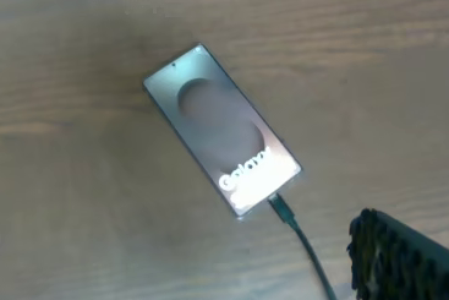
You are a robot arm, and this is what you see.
The approach depth from the fingertips to the phone at pixel (x=246, y=159) is about 233 mm.
In the left-right direction, the phone at pixel (x=246, y=159) is displaced from the claw by 67 mm right.
